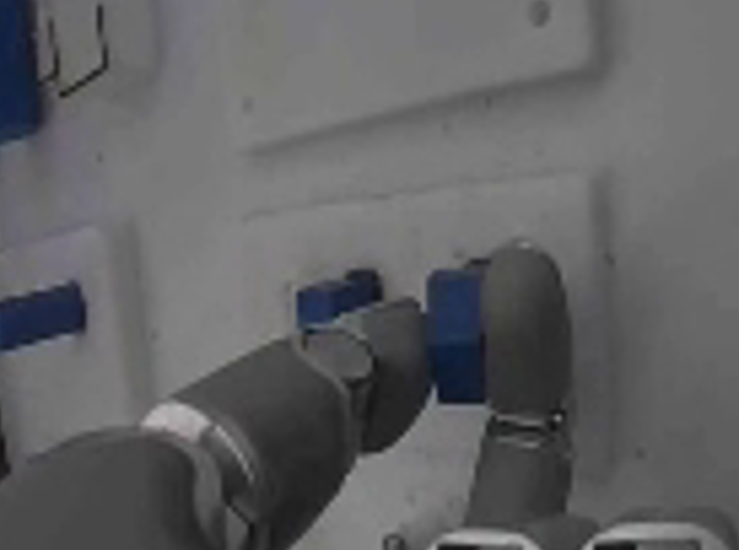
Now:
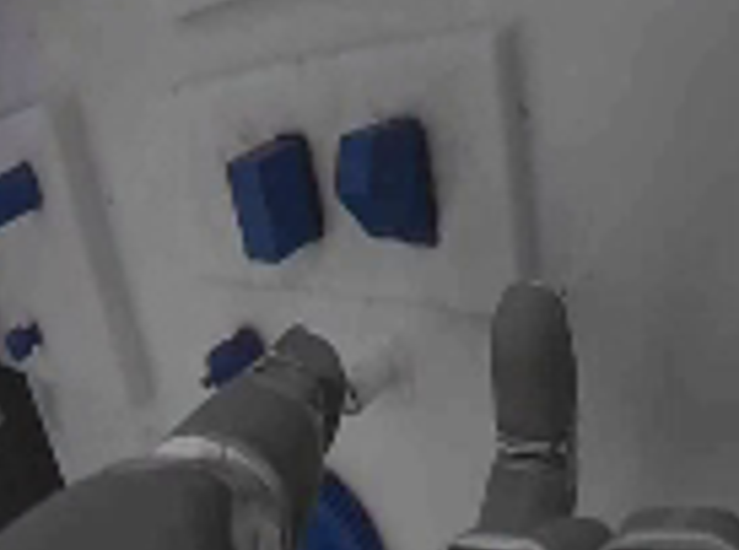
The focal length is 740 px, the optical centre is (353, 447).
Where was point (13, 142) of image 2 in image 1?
[64, 260]
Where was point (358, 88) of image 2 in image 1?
[440, 229]
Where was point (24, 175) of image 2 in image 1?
[71, 294]
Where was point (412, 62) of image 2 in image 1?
[499, 204]
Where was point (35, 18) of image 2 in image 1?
[104, 140]
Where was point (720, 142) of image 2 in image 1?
out of view
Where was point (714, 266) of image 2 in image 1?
out of view
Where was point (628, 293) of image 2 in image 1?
[706, 453]
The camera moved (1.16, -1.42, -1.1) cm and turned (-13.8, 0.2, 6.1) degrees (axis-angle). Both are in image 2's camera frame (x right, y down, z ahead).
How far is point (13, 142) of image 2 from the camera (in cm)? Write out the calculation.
Match in image 1: (64, 260)
Lens distortion: too large to triangulate
Depth by eye ≈ 27.3 cm
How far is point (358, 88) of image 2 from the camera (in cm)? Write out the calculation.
Match in image 1: (440, 229)
Lens distortion: too large to triangulate
Depth by eye ≈ 15.9 cm
